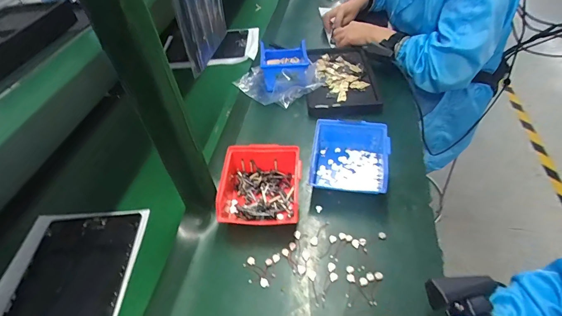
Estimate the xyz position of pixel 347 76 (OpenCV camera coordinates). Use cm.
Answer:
(15.2, -18.7, 75.1)

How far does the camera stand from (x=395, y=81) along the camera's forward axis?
2.487 feet

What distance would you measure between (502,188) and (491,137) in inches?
8.90

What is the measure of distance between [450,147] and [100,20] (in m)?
0.848

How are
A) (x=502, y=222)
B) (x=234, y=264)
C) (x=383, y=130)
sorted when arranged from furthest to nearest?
1. (x=502, y=222)
2. (x=383, y=130)
3. (x=234, y=264)

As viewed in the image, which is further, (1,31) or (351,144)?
(1,31)

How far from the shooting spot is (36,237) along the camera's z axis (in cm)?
53.6

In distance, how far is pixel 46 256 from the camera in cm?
51.4

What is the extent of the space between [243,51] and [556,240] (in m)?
1.171

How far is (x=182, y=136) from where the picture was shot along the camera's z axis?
0.433 metres

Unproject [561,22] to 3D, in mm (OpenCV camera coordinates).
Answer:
(614, -296, 720)

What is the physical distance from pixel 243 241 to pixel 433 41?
0.525 meters

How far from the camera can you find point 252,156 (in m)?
0.563

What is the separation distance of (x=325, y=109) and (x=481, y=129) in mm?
1027

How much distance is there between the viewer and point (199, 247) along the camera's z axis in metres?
0.497

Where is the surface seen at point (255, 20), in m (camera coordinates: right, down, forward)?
(-0.099, -0.545, 1.300)

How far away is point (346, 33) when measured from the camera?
817 mm

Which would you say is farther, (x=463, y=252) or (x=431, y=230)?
(x=463, y=252)

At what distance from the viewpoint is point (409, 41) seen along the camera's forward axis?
68.6 centimetres

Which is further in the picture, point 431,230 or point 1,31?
point 1,31

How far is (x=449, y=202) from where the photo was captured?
4.157ft

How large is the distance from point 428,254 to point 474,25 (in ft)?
1.407

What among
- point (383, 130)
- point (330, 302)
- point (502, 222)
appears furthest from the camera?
point (502, 222)
